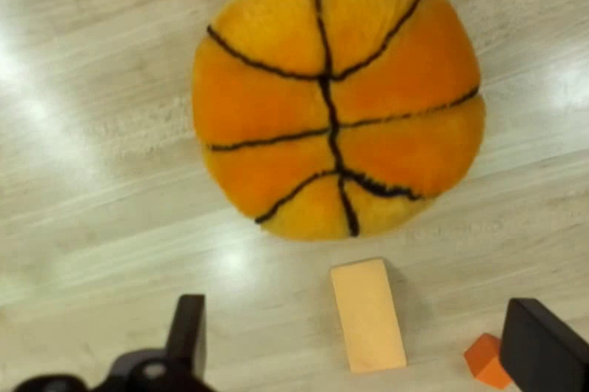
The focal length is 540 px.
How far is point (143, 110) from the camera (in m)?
0.327
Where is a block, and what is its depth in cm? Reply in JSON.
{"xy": [361, 285], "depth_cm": 37.5}
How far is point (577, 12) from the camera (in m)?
0.291
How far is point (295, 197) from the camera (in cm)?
23.6
